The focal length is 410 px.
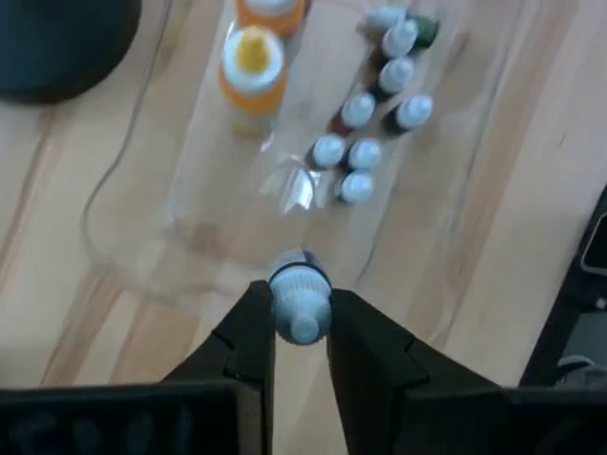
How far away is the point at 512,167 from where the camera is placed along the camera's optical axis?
0.300 m

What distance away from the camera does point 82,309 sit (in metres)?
0.269

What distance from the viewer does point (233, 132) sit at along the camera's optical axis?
275 mm

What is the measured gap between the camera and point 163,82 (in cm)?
26.8

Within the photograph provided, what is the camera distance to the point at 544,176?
0.303 m

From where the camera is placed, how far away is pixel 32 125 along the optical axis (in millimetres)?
259

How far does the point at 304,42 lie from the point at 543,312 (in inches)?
10.04

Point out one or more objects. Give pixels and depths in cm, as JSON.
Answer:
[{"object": "white ribbed cap", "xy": [300, 290], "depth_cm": 9.9}]

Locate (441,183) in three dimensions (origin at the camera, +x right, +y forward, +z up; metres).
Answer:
(0.095, 0.294, 0.030)

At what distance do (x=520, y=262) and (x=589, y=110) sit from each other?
0.117 m

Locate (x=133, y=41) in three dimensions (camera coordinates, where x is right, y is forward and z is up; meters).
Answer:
(-0.114, 0.265, 0.125)

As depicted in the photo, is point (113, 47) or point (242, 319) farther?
point (113, 47)

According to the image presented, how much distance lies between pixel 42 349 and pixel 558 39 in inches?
16.47

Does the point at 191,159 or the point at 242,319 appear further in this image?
the point at 191,159

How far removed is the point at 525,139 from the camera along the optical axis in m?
0.300

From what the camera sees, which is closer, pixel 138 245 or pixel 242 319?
pixel 242 319

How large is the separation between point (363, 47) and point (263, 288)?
0.765 feet

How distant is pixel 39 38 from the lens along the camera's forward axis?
0.765ft
